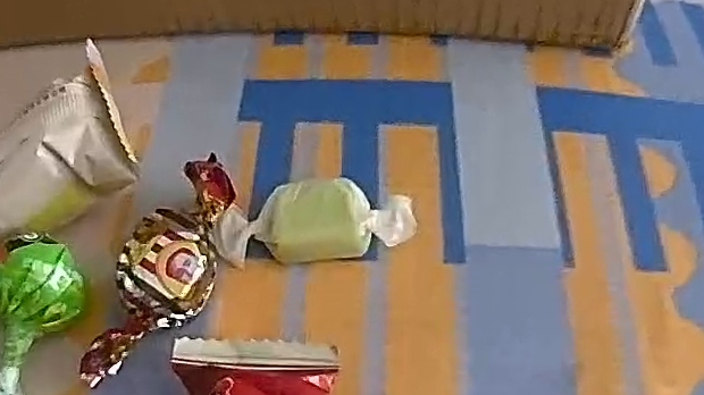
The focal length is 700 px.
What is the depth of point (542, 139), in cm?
18.7
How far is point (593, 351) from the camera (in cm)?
15.5
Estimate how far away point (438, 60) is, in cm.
20.4
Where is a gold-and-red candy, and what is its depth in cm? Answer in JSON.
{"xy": [166, 260], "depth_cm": 15.6}
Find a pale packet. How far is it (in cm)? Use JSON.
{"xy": [49, 161], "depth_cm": 16.4}
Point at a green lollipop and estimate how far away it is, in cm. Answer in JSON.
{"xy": [31, 286], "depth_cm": 15.2}
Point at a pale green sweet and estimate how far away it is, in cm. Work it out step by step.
Pixel: (319, 220)
Endpoints: (312, 180), (317, 260)
Span in the image = √((317 − 312)² + (260 − 180)²) = 80 px
Actual span ≈ 2.0 cm
Distance from the camera = focal length × actual span ÷ span in the image = 700 × 2.0 ÷ 80 = 17.5 cm
